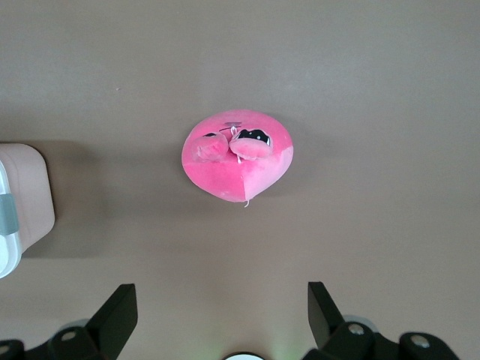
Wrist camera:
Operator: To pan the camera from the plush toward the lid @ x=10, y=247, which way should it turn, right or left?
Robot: left
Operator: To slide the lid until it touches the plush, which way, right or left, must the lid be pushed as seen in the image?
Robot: right
